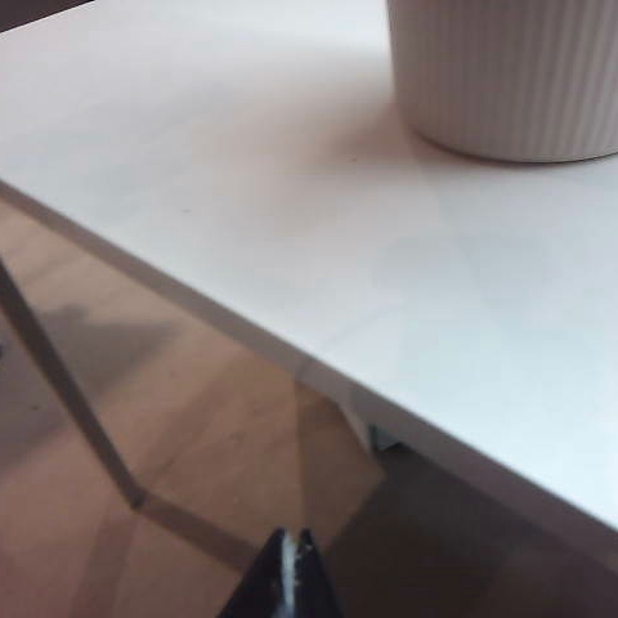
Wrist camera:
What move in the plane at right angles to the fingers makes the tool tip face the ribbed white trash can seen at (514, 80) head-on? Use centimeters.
9.4 cm right, 2.1 cm up.
